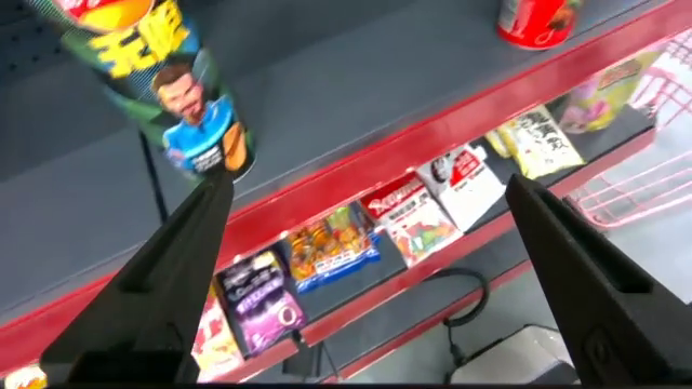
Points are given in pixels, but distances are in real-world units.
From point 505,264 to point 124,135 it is 1.02 m.
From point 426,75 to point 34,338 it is 0.38 m.
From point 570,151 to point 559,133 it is 0.05 m.
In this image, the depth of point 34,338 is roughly 0.26 m.
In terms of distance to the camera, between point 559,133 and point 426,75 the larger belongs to point 559,133.
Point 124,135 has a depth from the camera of 0.33 m.
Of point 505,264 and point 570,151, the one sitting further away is point 505,264.
